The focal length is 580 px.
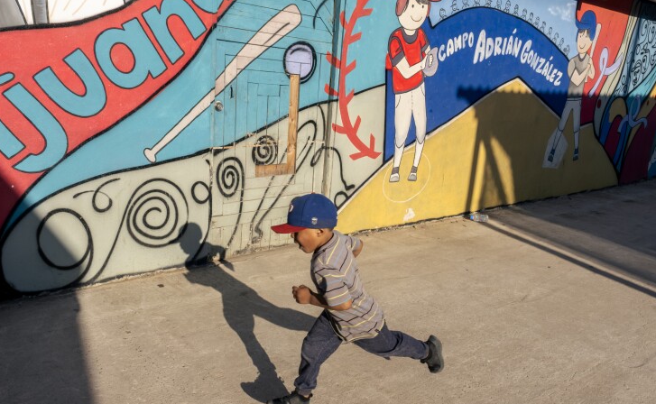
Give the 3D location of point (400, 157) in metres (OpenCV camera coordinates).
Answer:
(0.90, -0.56, 7.22)

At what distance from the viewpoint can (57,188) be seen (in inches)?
180

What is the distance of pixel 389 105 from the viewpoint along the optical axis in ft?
22.7

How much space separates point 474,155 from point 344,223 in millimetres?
2594

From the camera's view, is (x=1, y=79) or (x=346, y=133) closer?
(x=1, y=79)

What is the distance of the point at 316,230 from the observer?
10.4 feet

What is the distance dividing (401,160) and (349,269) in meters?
4.20

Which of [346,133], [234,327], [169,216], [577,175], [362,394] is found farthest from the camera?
[577,175]

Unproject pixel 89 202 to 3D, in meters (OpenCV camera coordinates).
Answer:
(-1.95, 0.00, 4.74)

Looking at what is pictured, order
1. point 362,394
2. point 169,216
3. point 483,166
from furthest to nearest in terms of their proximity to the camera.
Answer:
point 483,166, point 169,216, point 362,394

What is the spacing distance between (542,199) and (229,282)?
6.65m

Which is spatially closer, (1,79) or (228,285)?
(1,79)

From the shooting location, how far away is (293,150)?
6.09 meters

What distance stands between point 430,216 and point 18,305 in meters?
5.18

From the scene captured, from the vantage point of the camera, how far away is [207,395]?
358 centimetres

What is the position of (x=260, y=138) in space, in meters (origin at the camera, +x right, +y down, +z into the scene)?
(-0.67, -0.63, 5.78)

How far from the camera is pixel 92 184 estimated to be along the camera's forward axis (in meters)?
4.73

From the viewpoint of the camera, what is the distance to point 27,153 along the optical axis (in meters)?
4.38

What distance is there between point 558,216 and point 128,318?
6862 mm

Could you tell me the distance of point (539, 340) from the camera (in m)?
4.68

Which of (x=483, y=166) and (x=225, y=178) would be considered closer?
(x=225, y=178)

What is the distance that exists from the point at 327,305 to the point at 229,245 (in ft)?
9.23

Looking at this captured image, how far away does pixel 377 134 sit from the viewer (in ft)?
22.6
